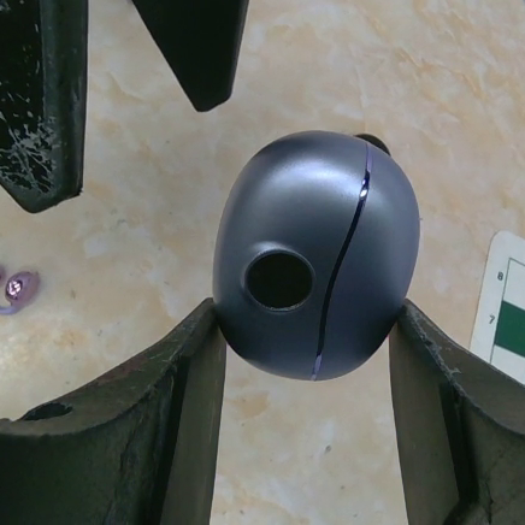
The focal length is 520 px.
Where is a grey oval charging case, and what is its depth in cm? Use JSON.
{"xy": [317, 254], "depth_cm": 11.3}
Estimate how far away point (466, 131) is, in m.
0.443
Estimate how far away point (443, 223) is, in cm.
41.0
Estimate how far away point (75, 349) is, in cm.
29.1
